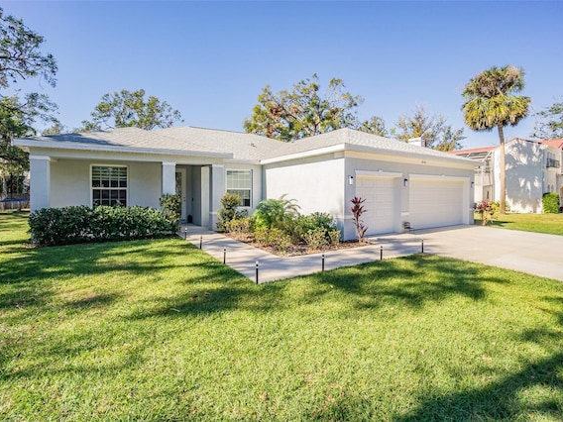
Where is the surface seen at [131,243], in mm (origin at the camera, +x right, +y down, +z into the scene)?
(-4695, 1005, 9407)

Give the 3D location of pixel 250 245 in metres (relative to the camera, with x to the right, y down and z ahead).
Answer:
(-0.99, 1.09, 9.59)

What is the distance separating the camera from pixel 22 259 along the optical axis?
7347 millimetres

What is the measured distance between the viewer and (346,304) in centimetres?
467

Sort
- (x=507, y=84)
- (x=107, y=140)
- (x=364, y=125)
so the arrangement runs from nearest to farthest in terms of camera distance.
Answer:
1. (x=107, y=140)
2. (x=507, y=84)
3. (x=364, y=125)

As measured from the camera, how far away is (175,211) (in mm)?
11175

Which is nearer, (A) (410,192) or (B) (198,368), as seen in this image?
(B) (198,368)

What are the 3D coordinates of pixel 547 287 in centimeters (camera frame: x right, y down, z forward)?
(486, 140, 551)

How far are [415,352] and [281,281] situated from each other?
2.83 m

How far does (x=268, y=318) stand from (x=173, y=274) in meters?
2.80

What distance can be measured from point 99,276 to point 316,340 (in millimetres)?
4659

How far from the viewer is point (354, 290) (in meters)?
5.28

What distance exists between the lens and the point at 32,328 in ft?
12.5

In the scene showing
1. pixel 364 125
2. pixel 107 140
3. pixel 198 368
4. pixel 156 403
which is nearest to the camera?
pixel 156 403

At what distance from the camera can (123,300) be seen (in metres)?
4.75

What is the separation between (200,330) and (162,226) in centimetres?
769

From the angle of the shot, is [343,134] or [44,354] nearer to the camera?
[44,354]

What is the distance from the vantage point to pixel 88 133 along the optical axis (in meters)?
12.3

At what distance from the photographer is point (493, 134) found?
85.6 feet

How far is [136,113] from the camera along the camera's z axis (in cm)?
3147

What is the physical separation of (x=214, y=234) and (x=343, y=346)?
354 inches

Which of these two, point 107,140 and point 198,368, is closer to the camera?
point 198,368

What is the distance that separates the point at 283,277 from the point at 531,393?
3.98 meters
